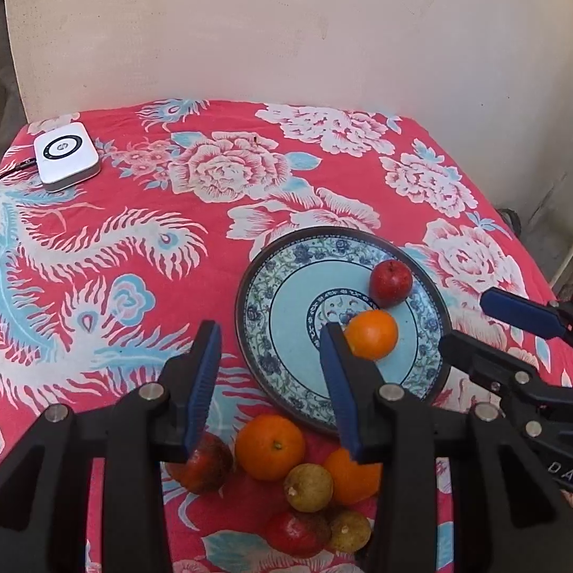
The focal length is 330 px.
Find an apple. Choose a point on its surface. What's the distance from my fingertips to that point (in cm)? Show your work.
Where the fingertips would meet: at (266, 332), depth ≈ 13.1 cm
Apple: at (391, 280), depth ≈ 19.8 cm
Ahead = object depth − fingertip depth = 19.8 − 13.1 = 6.7 cm
Right of the fingertips ≈ 8.1 cm
Down from the fingertips ≈ -1.3 cm
Straight-line distance = √(ahead² + right² + down²) = √(6.7² + 8.1² + (-1.3)²) = 10.6 cm
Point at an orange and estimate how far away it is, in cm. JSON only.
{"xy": [271, 445], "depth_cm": 12.9}
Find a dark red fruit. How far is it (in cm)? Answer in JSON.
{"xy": [209, 464], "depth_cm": 12.0}
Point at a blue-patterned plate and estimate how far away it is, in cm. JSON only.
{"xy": [309, 280], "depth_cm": 22.0}
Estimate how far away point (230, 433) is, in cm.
15.3
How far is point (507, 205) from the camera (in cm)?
74.5
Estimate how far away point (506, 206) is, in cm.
74.5
